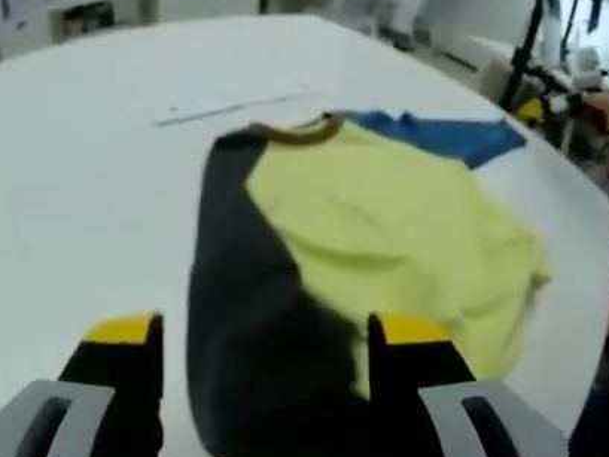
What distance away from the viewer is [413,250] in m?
0.281

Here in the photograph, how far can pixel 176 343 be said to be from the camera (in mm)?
193

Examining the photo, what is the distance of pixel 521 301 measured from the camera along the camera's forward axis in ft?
0.695

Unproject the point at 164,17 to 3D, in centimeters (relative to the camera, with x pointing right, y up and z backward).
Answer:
(-92.0, 141.2, -162.8)

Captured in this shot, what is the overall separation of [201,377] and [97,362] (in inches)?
4.64

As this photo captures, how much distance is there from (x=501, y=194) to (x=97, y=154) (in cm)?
52.3

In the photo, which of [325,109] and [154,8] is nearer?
[325,109]

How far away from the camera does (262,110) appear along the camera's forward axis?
419 mm

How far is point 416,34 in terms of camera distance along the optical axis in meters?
2.799

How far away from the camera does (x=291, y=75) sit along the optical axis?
1.733ft

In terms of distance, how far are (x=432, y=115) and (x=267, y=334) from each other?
1.590ft

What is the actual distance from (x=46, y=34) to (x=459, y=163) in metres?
2.189

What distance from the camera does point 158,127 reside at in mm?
355

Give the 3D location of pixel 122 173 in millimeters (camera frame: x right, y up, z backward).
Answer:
(-189, 54, -289)

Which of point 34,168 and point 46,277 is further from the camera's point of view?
point 34,168

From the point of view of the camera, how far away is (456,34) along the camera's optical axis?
11.854ft

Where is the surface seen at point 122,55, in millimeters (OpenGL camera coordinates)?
(-384, 363, -520)

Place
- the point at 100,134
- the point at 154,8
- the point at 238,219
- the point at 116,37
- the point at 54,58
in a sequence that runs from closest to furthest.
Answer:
the point at 238,219, the point at 100,134, the point at 54,58, the point at 116,37, the point at 154,8

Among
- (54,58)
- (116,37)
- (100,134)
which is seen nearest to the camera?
(100,134)

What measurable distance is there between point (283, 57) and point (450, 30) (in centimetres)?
451.6

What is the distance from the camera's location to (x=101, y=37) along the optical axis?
614 millimetres

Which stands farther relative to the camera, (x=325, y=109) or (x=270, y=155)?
(x=325, y=109)

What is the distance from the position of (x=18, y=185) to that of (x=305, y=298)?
0.329 m
